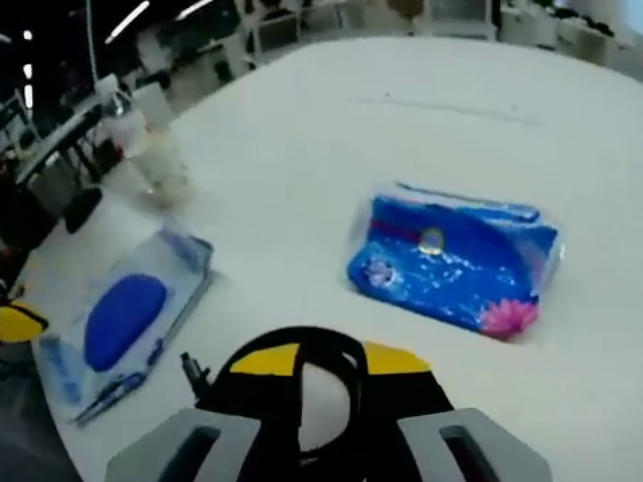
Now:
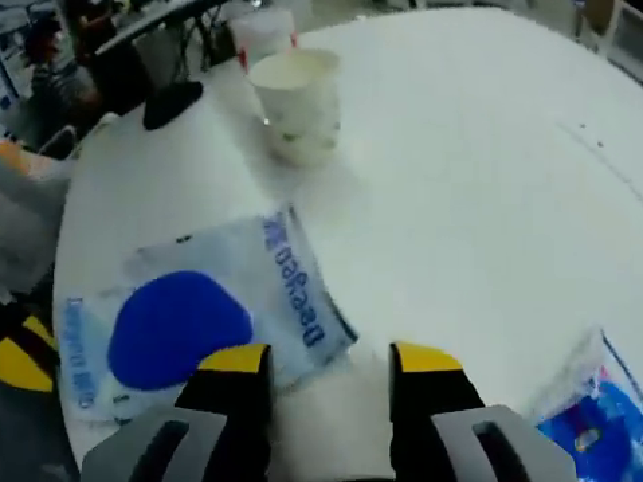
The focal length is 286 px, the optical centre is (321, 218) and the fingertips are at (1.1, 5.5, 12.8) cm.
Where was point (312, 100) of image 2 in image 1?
[160, 154]
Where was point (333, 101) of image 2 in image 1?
[174, 151]
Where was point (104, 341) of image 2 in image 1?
[79, 351]
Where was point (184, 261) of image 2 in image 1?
[120, 274]
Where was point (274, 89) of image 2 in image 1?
[138, 155]
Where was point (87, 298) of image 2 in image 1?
[63, 334]
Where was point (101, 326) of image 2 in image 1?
[75, 346]
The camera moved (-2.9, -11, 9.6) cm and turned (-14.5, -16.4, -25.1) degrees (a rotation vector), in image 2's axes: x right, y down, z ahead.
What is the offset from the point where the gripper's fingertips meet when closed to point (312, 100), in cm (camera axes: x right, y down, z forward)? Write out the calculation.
Same point in image 1: (160, 154)
Lens distortion: too large to triangulate
Depth ~ 17.1 cm
Right of the camera ~ -0.6 cm
Down from the camera ~ -7.5 cm
From the fingertips = (right, down, depth) - fingertips = (-0.6, -7.5, 17.1) - (1.1, 5.5, 12.8) = (-1.7, -13.0, 4.3) cm
If I closed now, would that point be between the fingertips? no
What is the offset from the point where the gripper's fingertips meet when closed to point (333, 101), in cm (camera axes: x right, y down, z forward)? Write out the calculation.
Same point in image 1: (174, 151)
Lens distortion: too large to triangulate
Depth ~ 18.3 cm
Right of the camera ~ 0.8 cm
Down from the camera ~ -8.0 cm
From the fingertips = (right, down, depth) - fingertips = (0.8, -8.0, 18.3) - (1.1, 5.5, 12.8) = (-0.3, -13.5, 5.5) cm
If I closed now, would that point be between the fingertips? no
